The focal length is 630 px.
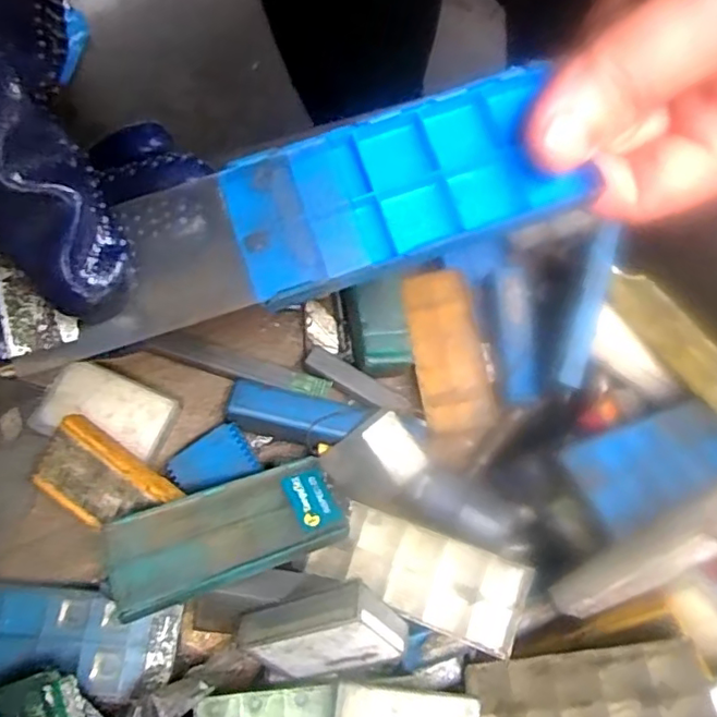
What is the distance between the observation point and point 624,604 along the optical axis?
0.28 m

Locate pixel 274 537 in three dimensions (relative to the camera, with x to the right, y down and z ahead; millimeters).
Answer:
(-36, 77, 273)

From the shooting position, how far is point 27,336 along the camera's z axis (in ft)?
0.57

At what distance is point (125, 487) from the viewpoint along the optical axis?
29.0cm

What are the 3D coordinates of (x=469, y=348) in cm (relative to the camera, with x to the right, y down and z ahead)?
(5.9, -0.6, 33.9)

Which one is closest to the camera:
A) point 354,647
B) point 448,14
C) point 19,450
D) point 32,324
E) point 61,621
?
point 32,324

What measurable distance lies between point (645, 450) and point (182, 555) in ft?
0.69

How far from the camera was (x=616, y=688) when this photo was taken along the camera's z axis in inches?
10.14

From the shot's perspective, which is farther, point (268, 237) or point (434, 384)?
point (434, 384)

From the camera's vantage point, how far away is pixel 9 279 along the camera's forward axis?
0.593 feet

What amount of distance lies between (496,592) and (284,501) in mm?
100

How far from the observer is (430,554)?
28.3 cm

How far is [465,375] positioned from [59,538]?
0.708ft

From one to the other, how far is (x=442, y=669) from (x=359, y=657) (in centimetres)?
5.2

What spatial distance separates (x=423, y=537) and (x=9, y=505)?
0.20 metres

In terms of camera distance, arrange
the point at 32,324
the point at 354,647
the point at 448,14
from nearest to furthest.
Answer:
the point at 32,324
the point at 354,647
the point at 448,14

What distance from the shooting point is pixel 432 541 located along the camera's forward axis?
0.933ft

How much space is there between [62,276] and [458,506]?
206mm

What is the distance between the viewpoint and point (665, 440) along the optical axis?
0.30 metres

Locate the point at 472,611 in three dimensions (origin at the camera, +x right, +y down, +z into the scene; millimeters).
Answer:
(49, 109, 273)

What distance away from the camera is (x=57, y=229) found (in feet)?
0.52

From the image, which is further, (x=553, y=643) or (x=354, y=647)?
(x=553, y=643)

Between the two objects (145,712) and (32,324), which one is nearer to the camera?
(32,324)
